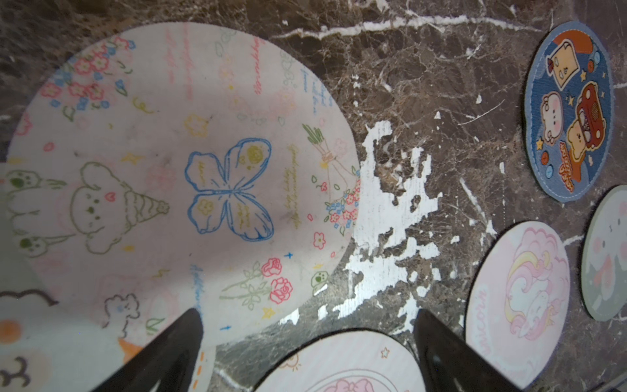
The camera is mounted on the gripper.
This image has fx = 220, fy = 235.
> Please say if the butterfly coaster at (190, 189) is on the left or right of the tool.
left
> depth from camera for the butterfly coaster
0.122 metres
> Work out whether, in its camera frame, the gripper shifts up or down to point straight at the butterfly coaster.
up
